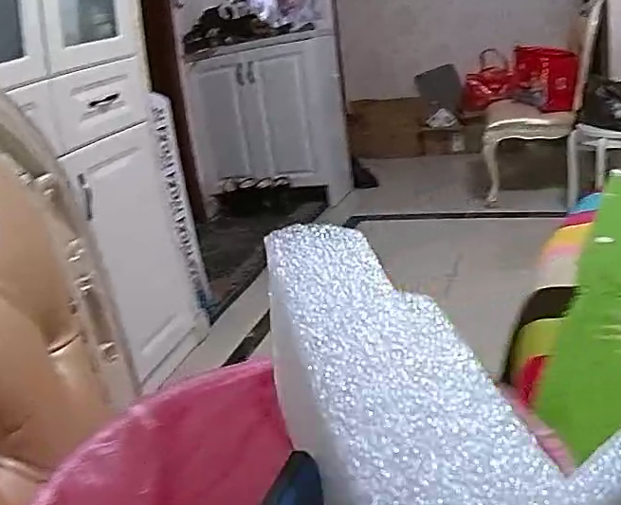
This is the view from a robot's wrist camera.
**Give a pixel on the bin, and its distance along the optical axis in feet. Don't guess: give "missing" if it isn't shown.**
(123, 498), 0.8 feet

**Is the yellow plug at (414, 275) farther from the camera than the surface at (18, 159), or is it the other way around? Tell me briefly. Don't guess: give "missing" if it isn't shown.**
missing

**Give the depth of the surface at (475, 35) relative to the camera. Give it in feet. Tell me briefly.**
12.2 feet from the camera.

